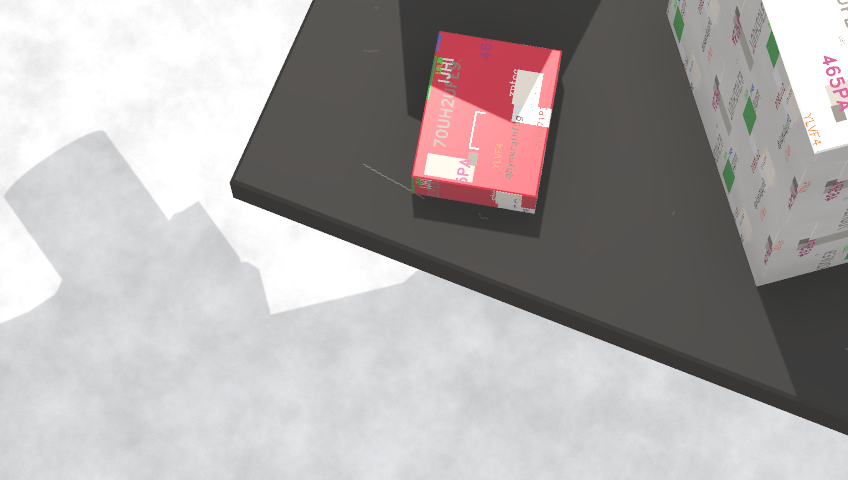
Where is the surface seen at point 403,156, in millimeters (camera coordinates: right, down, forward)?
(-11, -44, 1279)

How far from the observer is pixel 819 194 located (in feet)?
3.693

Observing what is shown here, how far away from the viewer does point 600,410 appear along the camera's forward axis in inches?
85.95

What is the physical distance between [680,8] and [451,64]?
0.402ft

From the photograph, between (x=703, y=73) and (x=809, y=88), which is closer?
(x=809, y=88)

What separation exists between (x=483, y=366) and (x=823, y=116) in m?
1.147

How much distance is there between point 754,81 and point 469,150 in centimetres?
17.4

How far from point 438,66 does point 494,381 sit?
0.953 meters

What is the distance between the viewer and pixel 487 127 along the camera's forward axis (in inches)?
49.41

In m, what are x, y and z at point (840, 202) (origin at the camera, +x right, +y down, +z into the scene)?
(0.197, -0.018, 1.148)

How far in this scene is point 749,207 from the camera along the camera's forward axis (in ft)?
4.013

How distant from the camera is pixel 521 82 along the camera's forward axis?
126.2 centimetres

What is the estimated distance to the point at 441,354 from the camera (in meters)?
2.200

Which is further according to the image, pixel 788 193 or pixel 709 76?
pixel 709 76

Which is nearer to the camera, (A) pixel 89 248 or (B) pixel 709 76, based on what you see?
(B) pixel 709 76

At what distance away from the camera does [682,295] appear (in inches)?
49.42

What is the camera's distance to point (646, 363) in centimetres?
219.6

